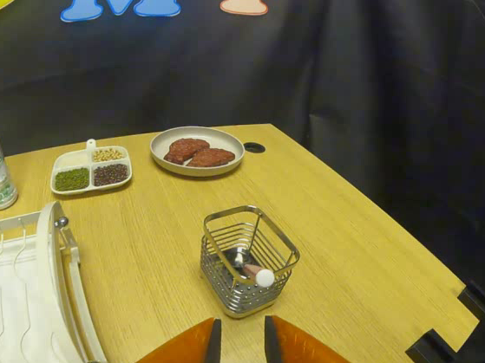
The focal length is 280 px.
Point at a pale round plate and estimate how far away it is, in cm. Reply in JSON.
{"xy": [218, 138], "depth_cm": 62.3}
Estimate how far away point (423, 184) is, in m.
0.79
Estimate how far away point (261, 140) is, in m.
0.69
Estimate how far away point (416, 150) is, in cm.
77.3
